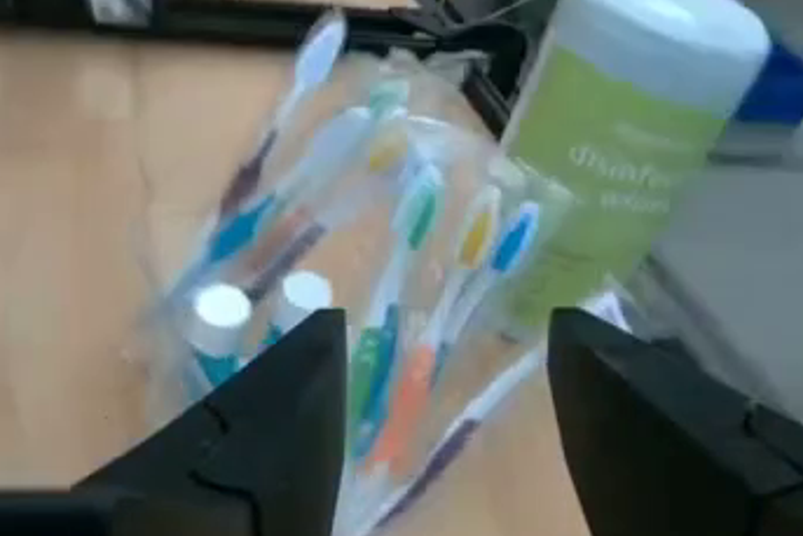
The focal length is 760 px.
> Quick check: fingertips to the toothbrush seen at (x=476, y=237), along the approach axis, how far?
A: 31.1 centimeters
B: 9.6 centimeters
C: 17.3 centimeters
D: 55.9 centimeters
C
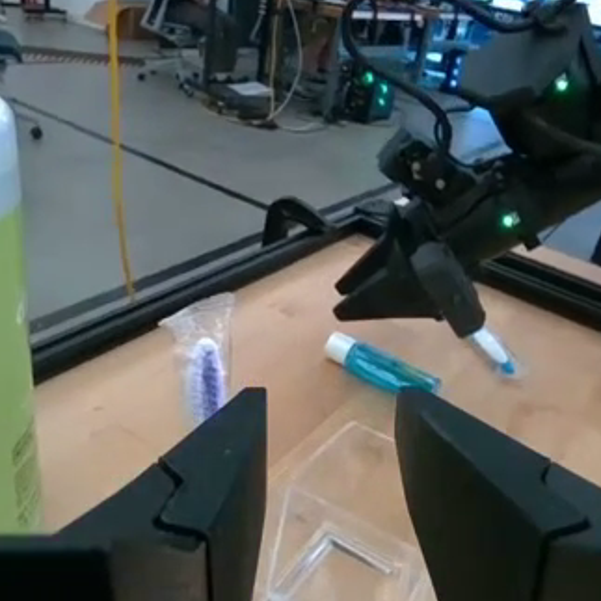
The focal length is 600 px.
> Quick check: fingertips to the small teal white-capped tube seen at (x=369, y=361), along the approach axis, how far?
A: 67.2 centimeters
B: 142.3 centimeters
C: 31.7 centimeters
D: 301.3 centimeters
C
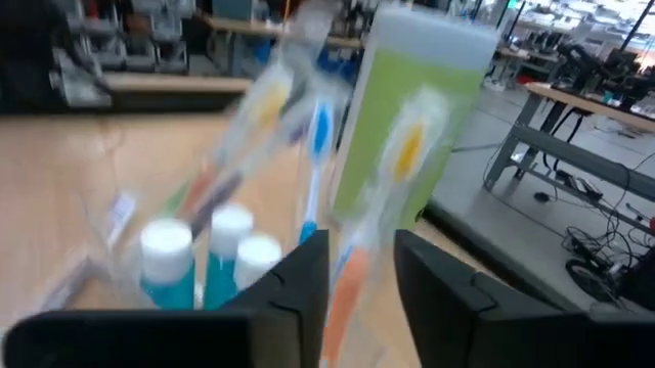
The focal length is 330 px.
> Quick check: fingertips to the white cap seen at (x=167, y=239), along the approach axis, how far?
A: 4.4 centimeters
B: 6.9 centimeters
A
